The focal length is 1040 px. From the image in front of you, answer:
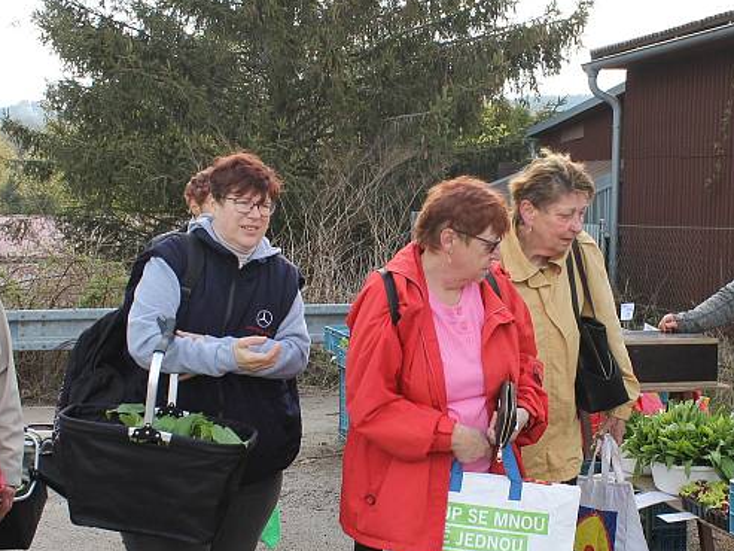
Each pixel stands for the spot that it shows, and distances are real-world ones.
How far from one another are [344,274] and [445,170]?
5.06 m

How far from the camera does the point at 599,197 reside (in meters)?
15.9

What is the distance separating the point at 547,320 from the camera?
11.7 feet

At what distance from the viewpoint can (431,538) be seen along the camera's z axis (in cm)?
277

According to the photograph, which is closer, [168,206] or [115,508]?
[115,508]

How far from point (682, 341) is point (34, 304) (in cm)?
692

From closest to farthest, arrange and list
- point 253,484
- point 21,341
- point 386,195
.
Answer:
point 253,484 < point 21,341 < point 386,195

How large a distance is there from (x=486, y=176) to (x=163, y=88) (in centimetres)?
645

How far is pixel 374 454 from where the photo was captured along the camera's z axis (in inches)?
115

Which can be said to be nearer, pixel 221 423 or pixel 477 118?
pixel 221 423

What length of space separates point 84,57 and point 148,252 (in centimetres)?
1345

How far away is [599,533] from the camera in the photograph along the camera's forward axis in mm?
3498

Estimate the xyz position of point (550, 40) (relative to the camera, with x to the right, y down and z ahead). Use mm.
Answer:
(2961, -3795, 16636)

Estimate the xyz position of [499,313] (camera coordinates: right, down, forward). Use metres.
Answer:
(0.39, 0.11, 3.04)

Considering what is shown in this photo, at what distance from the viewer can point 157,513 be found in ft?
9.58

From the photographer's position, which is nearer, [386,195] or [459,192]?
[459,192]

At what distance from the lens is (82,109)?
16059 mm

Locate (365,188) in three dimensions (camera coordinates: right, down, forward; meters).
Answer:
(-0.02, -1.23, 14.70)

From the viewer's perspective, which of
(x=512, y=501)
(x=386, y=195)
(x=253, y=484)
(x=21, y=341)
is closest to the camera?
(x=512, y=501)

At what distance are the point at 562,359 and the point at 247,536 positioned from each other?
1211 mm

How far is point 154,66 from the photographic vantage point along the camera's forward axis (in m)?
15.8

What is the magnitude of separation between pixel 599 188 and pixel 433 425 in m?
13.4

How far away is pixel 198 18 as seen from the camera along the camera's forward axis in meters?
16.2
